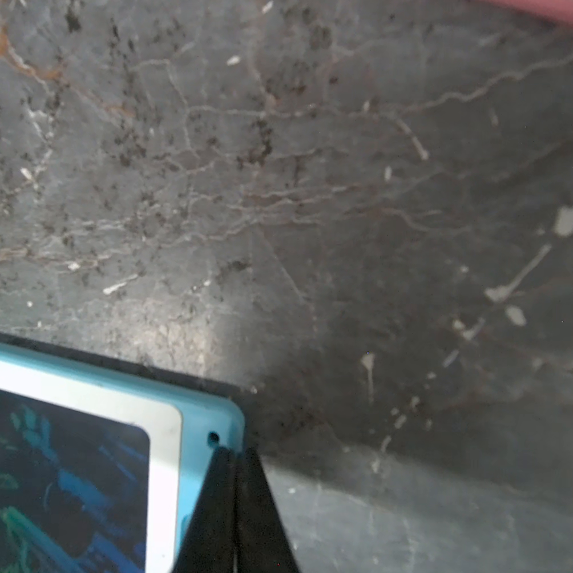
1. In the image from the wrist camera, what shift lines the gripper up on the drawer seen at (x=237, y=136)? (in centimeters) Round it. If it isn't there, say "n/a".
n/a
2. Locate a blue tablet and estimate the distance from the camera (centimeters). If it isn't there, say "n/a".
(x=167, y=471), 11 centimetres
